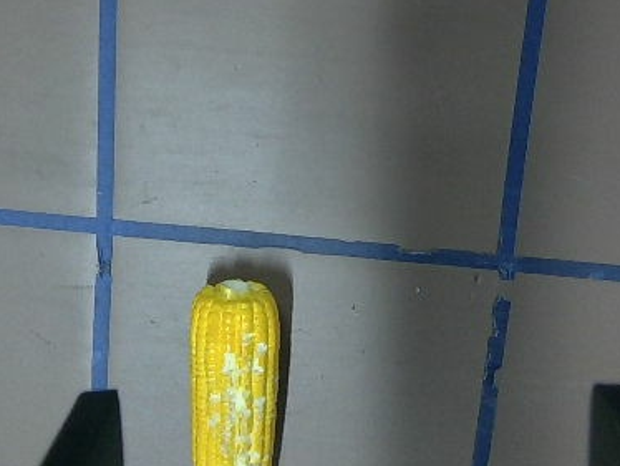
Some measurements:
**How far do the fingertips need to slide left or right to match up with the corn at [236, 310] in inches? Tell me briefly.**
Best guess: 1.6 in to the left.

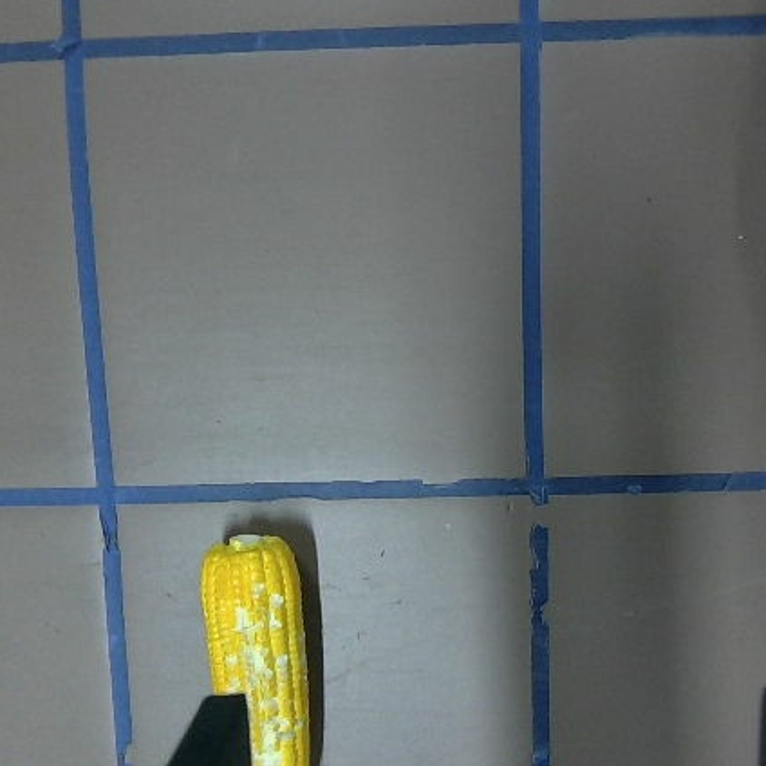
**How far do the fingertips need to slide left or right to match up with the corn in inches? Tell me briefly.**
Best guess: 4.1 in to the left.

